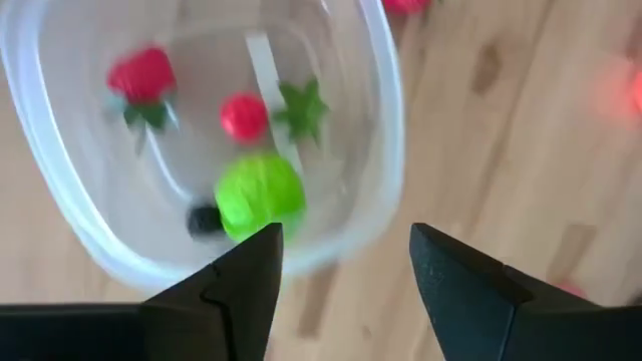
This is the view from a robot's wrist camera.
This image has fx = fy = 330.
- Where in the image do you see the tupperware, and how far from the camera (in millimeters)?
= (376,131), 213 millimeters
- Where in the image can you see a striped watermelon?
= no striped watermelon in this image
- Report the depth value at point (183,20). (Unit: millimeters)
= 176
